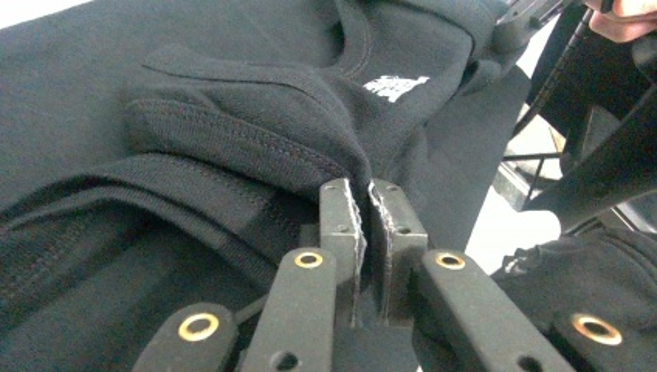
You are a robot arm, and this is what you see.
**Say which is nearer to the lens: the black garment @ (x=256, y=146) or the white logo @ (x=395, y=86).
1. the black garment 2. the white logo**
1. the black garment

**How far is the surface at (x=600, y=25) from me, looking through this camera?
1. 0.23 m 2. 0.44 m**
1. 0.23 m

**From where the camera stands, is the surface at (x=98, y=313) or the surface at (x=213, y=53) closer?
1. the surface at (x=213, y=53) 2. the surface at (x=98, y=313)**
2. the surface at (x=98, y=313)

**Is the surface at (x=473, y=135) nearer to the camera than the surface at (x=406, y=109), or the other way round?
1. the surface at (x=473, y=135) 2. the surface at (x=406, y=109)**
2. the surface at (x=406, y=109)

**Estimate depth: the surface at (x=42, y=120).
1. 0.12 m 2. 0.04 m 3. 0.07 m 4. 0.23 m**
1. 0.12 m

